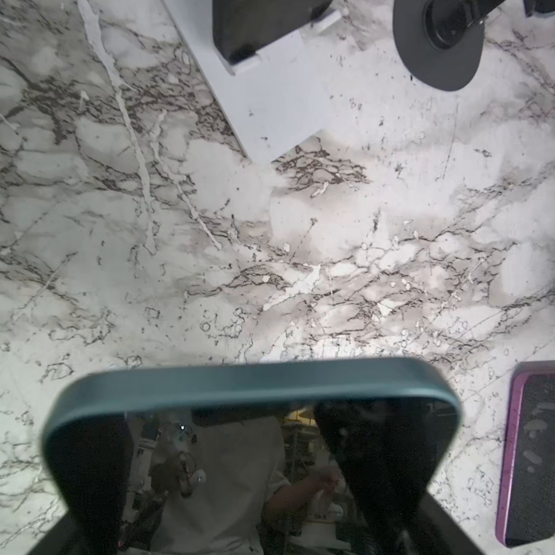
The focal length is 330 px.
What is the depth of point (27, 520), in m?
0.183
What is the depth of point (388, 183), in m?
0.237
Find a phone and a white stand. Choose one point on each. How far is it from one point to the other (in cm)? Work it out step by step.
Phone: pixel (544, 392), depth ≈ 28.5 cm
White stand: pixel (270, 92), depth ≈ 19.9 cm
Difference across the image ≈ 30.7 cm
Depth difference = 28.5 − 19.9 = 8.6 cm
Distance = √(difference across the image² + depth difference²) = √(30.7² + 8.6²) = 31.9 cm
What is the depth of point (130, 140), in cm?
18.5
